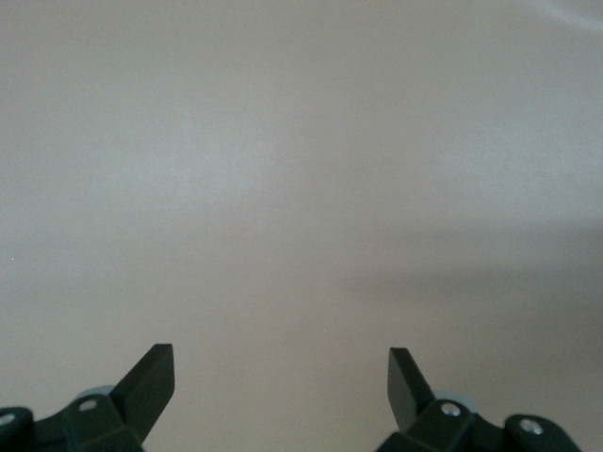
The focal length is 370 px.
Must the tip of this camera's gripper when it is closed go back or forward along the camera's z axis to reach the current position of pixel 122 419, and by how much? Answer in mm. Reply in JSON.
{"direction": "back", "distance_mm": 66}

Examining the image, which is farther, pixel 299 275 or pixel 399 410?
pixel 299 275

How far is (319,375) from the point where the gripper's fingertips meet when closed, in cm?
49.6

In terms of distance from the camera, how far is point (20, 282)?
632mm

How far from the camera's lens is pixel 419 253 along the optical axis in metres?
0.596

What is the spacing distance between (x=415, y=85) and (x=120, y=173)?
0.502 meters

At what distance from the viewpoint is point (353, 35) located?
1.871ft

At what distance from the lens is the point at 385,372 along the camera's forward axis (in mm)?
616

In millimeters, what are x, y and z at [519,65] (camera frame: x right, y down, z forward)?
(335, -256, 563)

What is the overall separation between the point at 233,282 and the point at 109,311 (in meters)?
0.224

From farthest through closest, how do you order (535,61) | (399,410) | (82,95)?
(82,95) > (535,61) > (399,410)

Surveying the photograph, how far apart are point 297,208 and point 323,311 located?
0.581 ft

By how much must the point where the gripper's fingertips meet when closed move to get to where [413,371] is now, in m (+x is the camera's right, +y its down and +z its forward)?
(0.049, -0.012, -0.035)

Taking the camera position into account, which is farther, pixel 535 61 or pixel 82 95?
pixel 82 95

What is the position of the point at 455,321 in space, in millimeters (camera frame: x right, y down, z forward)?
(251, 152, 603)

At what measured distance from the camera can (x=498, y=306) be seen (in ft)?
1.962

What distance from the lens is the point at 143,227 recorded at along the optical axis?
0.614 meters

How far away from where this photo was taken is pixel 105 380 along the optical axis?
641mm

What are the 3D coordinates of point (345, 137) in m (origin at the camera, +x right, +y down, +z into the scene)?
(0.065, -0.149, 0.585)

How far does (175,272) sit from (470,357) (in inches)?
20.32

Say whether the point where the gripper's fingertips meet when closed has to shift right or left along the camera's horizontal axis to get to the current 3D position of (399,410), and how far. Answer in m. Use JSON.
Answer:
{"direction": "right", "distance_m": 0.045}

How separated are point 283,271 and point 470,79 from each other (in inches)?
16.83

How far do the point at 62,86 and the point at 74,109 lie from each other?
43mm

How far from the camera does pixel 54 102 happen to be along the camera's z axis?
601mm

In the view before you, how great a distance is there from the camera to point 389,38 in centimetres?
56.8

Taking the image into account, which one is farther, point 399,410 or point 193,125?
point 193,125

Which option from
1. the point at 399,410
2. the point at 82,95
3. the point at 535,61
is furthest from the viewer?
the point at 82,95
